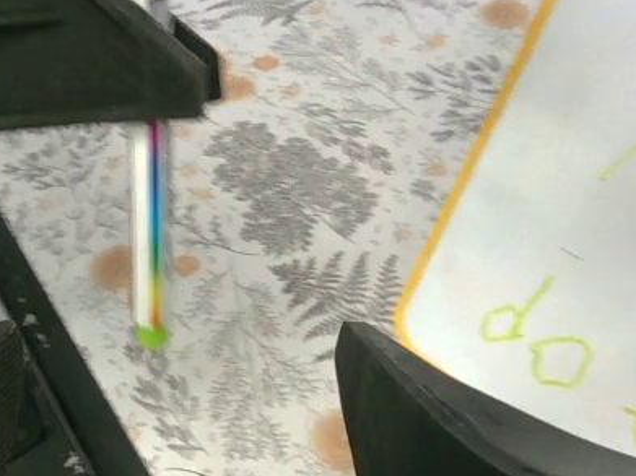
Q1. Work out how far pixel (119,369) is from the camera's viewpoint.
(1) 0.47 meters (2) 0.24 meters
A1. 1

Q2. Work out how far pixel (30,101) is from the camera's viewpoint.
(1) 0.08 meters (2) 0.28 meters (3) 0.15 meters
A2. 3

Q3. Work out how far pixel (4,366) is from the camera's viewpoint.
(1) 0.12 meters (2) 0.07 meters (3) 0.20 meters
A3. 1

